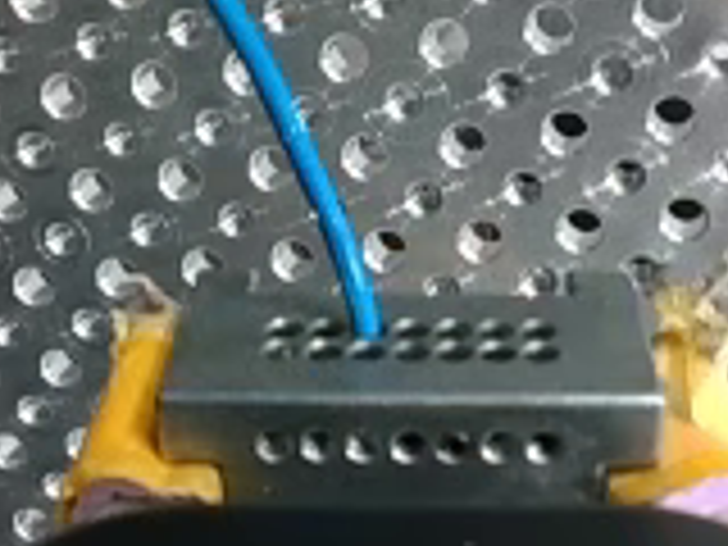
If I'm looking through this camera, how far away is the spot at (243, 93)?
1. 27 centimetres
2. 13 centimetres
1.
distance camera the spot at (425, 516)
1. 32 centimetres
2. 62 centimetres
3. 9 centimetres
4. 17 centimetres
3.
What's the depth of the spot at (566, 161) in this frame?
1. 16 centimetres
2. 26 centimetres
2.
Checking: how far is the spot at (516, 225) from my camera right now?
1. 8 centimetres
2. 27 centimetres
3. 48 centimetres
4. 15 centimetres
2.
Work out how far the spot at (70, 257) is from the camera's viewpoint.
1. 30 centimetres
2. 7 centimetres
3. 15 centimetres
1.
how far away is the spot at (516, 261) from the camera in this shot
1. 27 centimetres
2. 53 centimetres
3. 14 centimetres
1.
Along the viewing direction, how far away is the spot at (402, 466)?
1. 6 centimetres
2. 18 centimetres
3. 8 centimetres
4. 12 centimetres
4.
